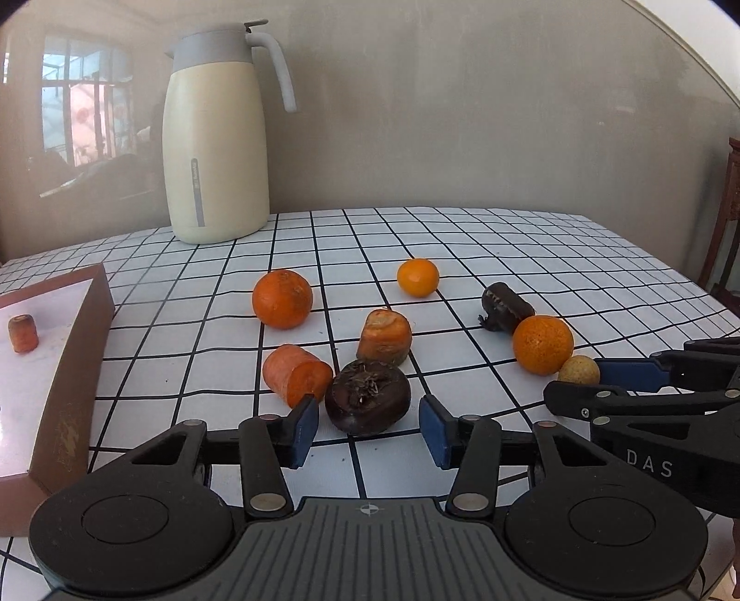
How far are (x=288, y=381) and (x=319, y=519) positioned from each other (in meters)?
0.109

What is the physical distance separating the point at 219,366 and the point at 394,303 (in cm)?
13.6

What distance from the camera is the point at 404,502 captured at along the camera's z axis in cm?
6.1

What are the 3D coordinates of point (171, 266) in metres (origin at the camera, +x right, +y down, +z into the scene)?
(-0.209, -0.056, 0.320)

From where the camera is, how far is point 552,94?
449mm

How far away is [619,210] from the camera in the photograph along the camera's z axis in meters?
0.593

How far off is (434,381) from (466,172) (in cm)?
43.5

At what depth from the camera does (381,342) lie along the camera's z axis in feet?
0.629

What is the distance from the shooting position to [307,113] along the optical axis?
1.385ft

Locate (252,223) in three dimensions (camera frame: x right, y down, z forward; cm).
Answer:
(-13.9, -11.3, 38.3)

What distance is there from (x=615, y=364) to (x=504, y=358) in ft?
0.242

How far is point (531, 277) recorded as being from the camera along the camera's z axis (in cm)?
31.6

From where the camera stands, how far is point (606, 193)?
0.568 meters

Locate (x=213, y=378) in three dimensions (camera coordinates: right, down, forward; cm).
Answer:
(-9.2, 3.5, 18.7)

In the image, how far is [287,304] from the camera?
21.6 centimetres

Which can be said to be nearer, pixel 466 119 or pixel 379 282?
pixel 379 282

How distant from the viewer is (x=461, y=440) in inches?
3.86

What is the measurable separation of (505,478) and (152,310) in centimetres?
27.6

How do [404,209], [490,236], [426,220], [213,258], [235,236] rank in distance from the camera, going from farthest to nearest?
[404,209], [426,220], [490,236], [235,236], [213,258]

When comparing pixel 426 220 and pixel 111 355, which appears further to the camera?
pixel 426 220

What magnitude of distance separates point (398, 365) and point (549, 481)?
143 mm

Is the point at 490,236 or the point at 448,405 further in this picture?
the point at 490,236

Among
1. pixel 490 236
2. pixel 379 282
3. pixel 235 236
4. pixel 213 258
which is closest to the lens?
pixel 379 282
